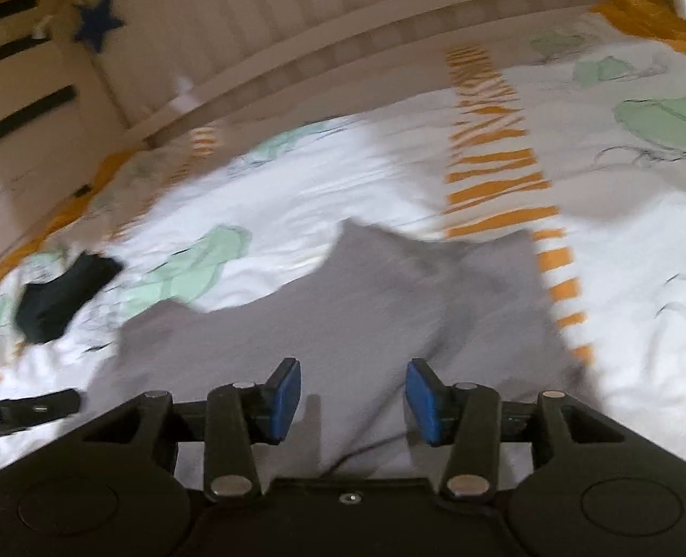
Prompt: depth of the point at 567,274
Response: approx. 22.2 cm

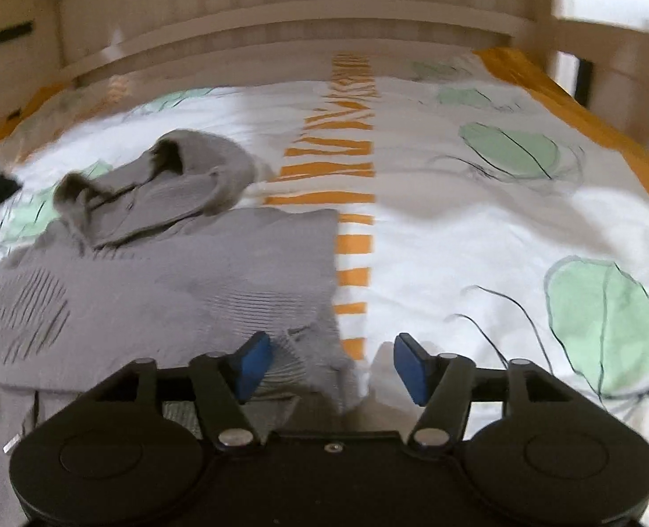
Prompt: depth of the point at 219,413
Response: approx. 6.4 cm

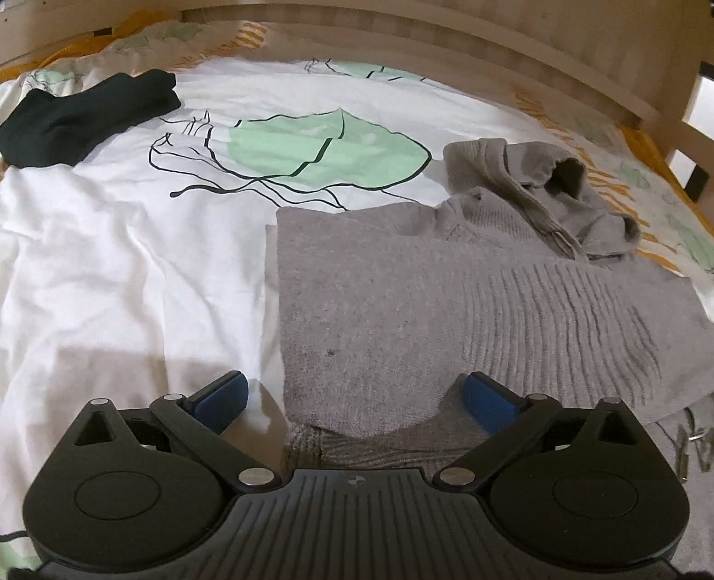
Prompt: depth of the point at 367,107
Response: approx. 44.5 cm

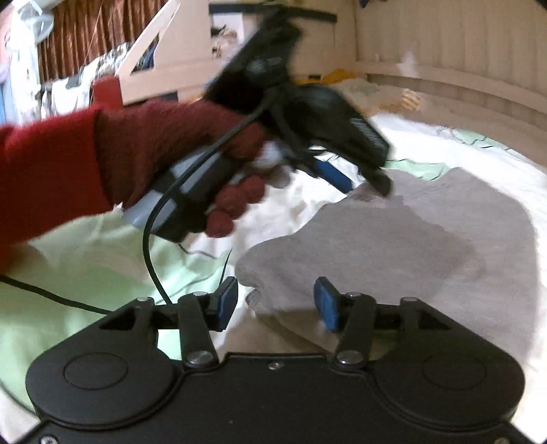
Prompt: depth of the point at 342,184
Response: approx. 28.3 cm

